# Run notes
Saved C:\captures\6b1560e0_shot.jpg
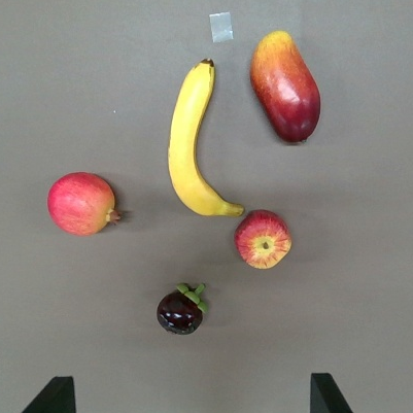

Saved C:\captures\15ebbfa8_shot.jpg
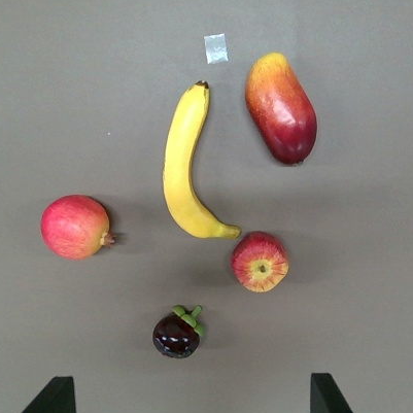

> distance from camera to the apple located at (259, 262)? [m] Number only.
0.463
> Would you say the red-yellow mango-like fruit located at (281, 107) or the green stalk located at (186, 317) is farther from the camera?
green stalk
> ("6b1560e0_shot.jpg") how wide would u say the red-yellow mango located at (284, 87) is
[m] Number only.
0.061
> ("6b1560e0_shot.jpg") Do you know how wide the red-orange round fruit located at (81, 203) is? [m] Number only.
0.078
